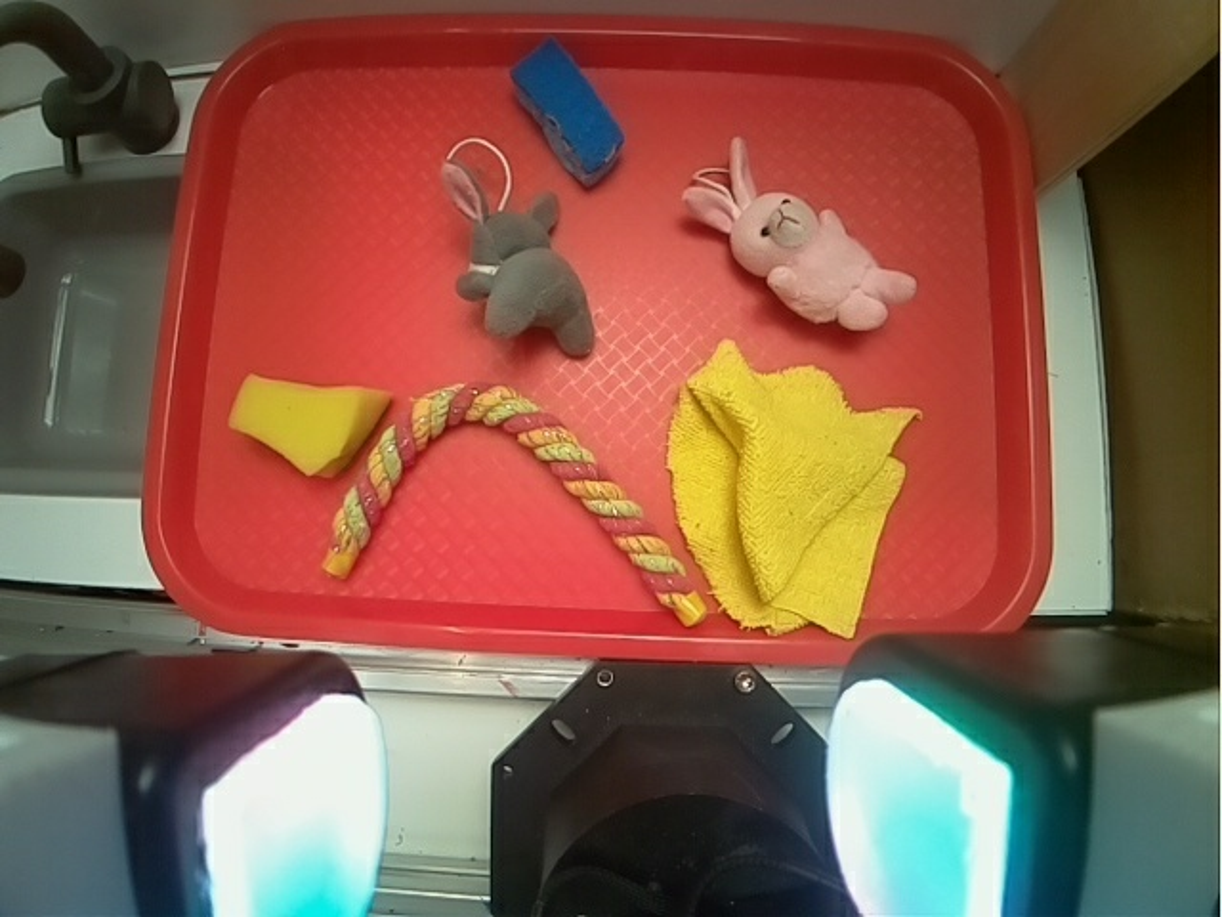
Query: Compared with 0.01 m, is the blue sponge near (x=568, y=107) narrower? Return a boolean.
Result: false
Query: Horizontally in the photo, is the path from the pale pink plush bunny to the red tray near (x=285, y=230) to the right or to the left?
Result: left
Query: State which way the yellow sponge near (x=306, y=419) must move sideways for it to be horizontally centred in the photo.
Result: right
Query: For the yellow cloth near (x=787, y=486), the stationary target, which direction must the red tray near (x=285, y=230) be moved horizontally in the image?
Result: right
